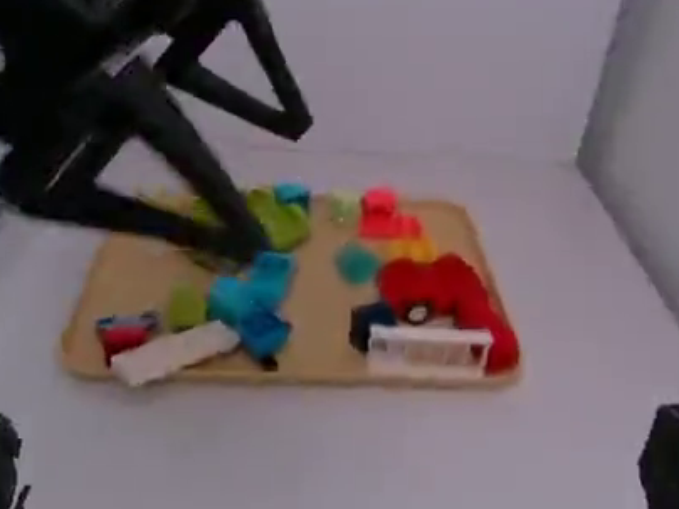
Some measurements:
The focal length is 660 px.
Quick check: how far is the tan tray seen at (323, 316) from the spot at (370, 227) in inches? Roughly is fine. 6 inches
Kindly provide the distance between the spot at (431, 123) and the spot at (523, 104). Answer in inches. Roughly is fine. 5 inches
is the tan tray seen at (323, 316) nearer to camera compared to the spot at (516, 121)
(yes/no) yes
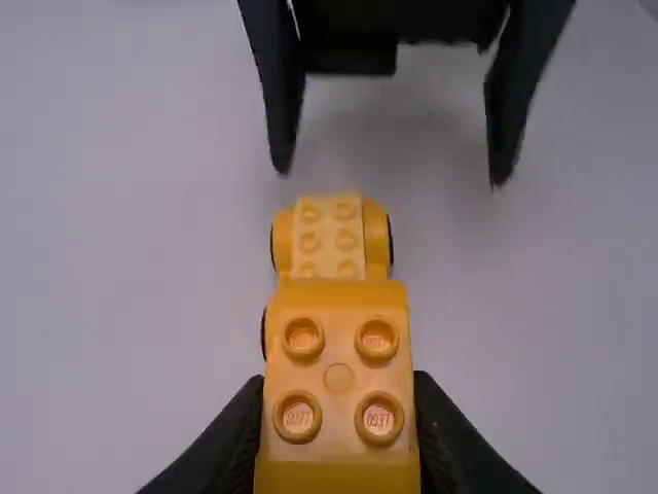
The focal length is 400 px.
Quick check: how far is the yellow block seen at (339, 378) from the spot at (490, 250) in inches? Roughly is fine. 6 inches
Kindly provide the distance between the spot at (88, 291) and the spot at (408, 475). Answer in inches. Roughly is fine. 8 inches
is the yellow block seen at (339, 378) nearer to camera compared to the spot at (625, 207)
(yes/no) yes
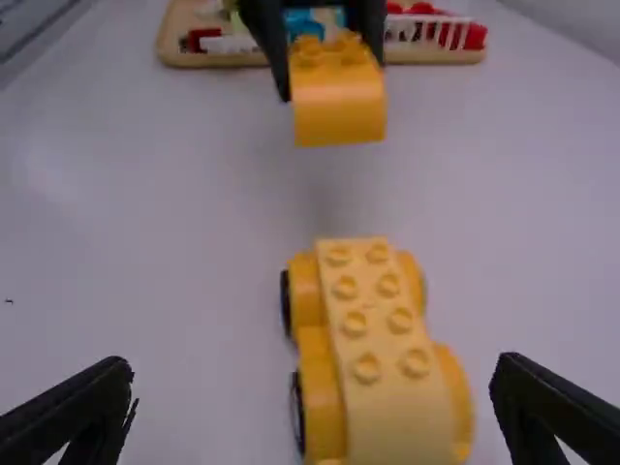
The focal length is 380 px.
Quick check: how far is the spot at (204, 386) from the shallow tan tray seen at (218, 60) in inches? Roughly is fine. 13 inches
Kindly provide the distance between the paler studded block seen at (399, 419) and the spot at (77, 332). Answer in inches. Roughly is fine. 6 inches
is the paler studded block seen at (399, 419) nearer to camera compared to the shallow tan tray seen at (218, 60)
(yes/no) yes
